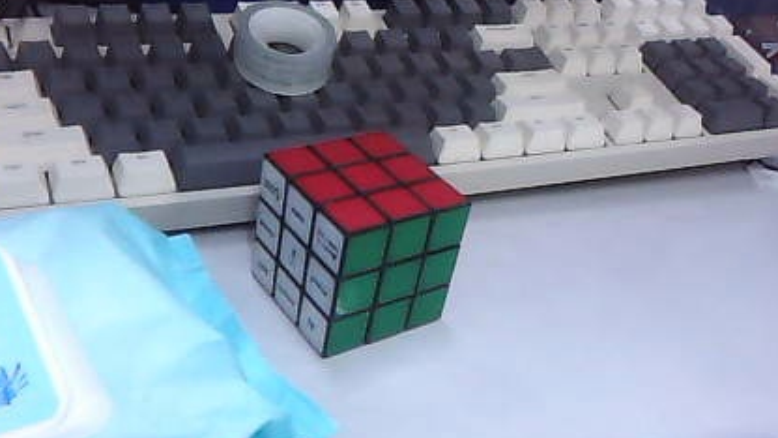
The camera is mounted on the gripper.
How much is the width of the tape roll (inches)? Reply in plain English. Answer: 1.8 inches or so.
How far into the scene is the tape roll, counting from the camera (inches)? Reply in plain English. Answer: It's 16.2 inches away.
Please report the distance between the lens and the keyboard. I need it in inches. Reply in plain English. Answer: It's about 14.3 inches away.
